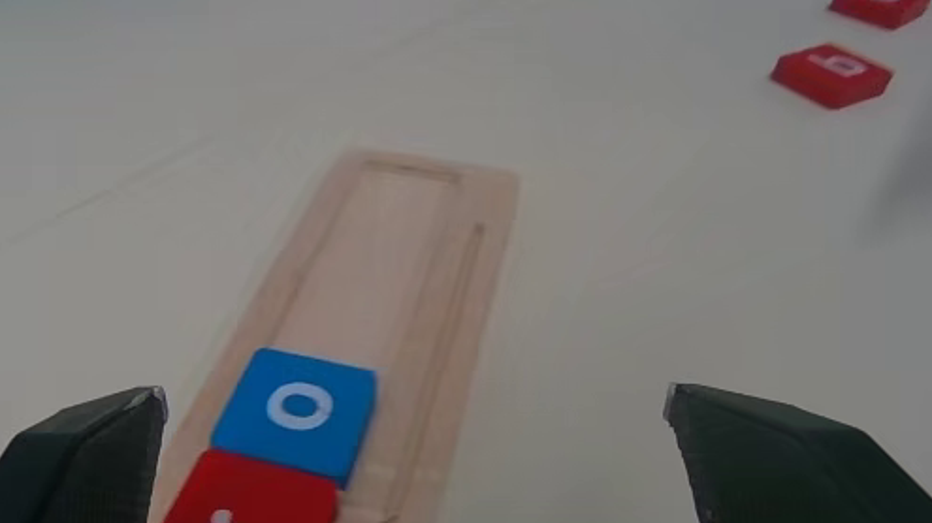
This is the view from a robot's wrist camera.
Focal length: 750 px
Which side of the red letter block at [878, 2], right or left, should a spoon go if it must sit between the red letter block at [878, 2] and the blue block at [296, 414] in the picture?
left
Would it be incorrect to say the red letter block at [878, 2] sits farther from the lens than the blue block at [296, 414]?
no
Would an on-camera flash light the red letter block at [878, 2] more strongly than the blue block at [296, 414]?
no
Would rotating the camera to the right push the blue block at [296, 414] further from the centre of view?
yes
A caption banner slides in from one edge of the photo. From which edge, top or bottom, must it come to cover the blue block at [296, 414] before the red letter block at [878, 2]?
bottom
